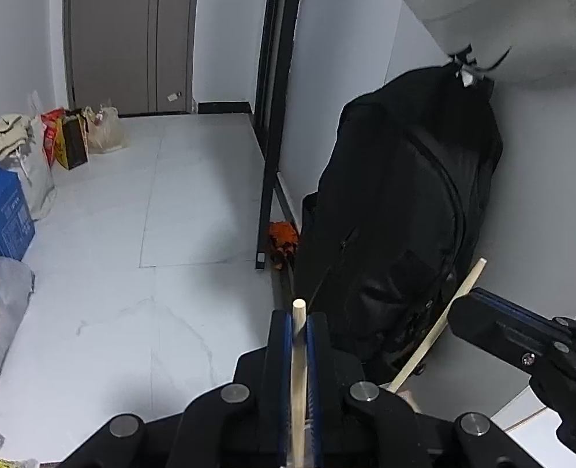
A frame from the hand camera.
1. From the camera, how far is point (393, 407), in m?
Around 0.069 m.
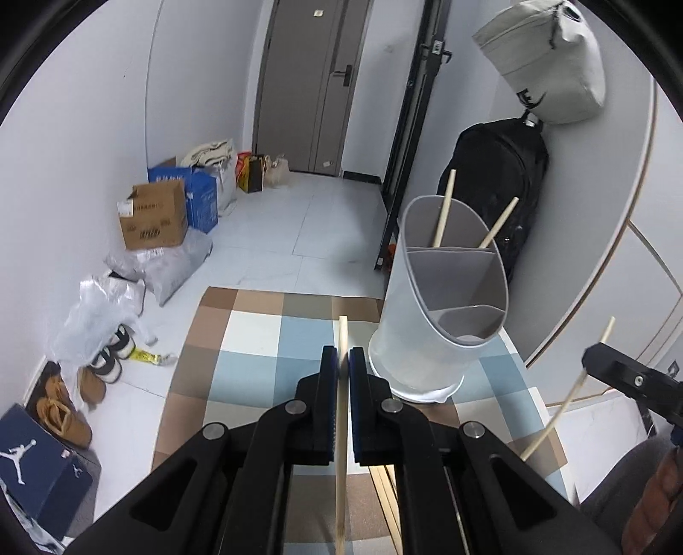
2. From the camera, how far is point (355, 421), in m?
Around 0.072 m.
